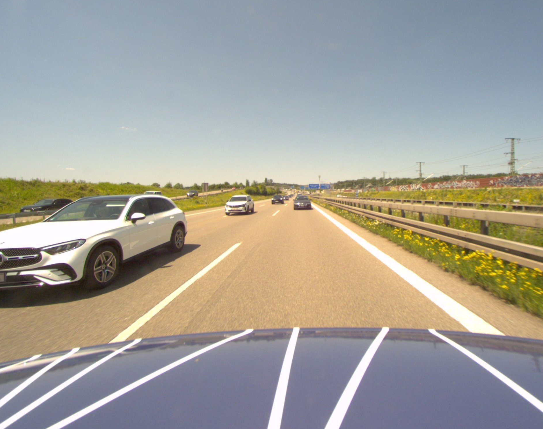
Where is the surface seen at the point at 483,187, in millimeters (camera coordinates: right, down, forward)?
(41503, -5164, 47250)

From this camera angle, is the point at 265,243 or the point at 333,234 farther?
the point at 333,234

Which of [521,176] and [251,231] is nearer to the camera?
[251,231]

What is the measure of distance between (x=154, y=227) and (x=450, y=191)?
68546 millimetres

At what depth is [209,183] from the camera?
56.8m

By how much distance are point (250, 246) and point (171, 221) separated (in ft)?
8.46

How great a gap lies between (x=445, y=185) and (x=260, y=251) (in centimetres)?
7201

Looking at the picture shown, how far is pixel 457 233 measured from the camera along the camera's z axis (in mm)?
6973

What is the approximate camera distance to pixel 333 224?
13803 mm

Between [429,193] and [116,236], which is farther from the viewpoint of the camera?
[429,193]

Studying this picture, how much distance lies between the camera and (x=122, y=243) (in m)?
5.40

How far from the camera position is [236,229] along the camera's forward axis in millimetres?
13261

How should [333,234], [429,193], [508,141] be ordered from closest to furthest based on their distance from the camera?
[333,234] → [508,141] → [429,193]

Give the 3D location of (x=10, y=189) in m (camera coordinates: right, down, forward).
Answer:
(-29.37, -2.95, 33.11)

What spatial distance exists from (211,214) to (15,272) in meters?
20.2

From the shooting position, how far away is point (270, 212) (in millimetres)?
24513

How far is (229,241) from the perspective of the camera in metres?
10.00

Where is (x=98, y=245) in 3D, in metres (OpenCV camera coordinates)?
(-2.90, 0.52, 4.88)

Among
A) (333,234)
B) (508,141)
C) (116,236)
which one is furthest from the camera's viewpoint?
(508,141)

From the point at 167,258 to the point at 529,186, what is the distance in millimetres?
55093

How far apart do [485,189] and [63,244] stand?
201 feet

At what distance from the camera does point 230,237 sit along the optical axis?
10893 mm

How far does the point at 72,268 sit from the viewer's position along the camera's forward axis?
177 inches
